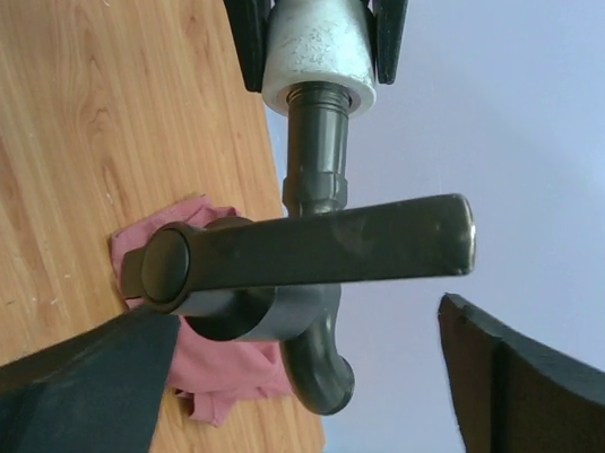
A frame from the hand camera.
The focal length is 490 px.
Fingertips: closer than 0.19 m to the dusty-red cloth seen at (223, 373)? Nope.
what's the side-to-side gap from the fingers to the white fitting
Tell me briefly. From here, 0.003 m to the right.
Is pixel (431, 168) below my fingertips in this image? Nope.
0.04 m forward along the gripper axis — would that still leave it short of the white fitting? Yep.
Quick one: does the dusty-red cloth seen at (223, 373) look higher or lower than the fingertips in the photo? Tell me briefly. The dusty-red cloth seen at (223, 373) is lower in the photo.
